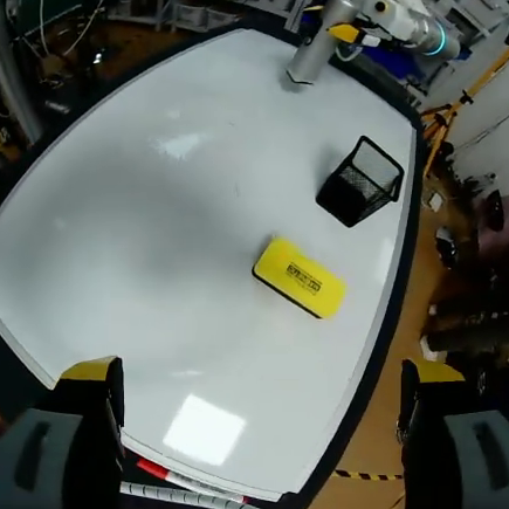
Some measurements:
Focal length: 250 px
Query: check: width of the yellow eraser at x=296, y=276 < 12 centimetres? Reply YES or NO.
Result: YES
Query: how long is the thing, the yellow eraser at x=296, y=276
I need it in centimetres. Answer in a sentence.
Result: Tip to tip, the yellow eraser at x=296, y=276 measures about 10.9 centimetres.
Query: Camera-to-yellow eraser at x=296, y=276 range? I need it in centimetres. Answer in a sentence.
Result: The depth of the yellow eraser at x=296, y=276 is 27.7 centimetres.
